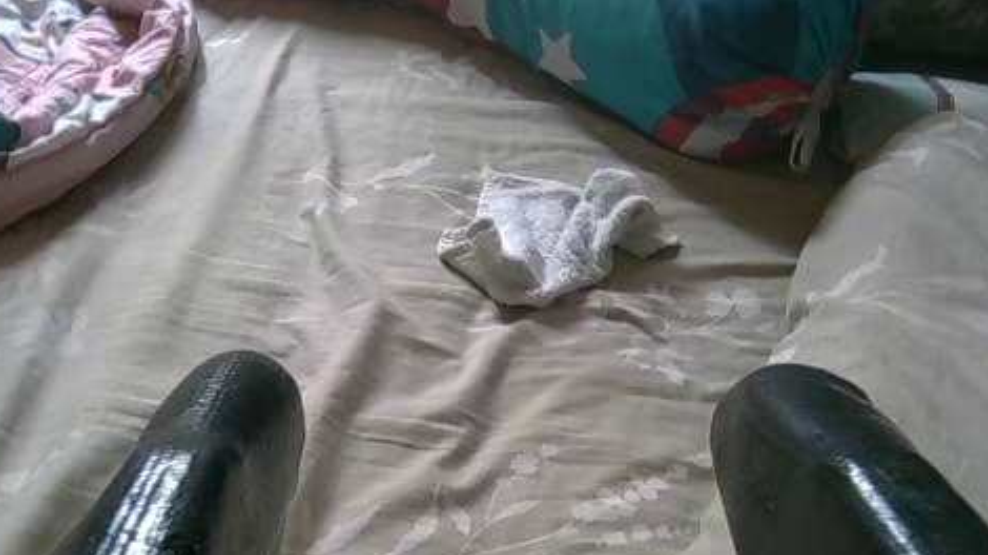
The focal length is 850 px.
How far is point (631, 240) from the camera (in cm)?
66.8
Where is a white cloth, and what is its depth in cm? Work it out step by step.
Location: (549, 236)
Edge pixels: (452, 271), (641, 184)
Apparent size = sqrt((641 - 452)**2 + (271 - 184)**2) = 208 px
Physical size ~ 17.1 cm
Distance from the camera = focal length * physical size / apparent size = 850 * 17.1 / 208 = 69.9 cm
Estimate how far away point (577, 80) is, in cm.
79.0
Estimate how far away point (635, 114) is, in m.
0.754
